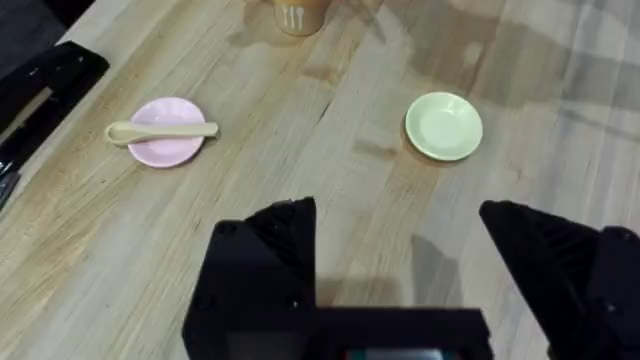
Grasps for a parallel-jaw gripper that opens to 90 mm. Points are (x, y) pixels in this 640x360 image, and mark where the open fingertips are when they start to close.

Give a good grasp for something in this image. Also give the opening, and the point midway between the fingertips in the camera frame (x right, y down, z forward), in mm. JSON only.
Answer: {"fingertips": [[404, 107], [479, 152]], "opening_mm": 90, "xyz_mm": [131, -57, 384]}

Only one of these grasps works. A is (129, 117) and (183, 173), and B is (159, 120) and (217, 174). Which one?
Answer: A

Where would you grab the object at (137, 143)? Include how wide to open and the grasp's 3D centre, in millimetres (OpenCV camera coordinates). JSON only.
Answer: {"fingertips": [[129, 159], [204, 109]], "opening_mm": 90, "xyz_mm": [-153, -52, 375]}

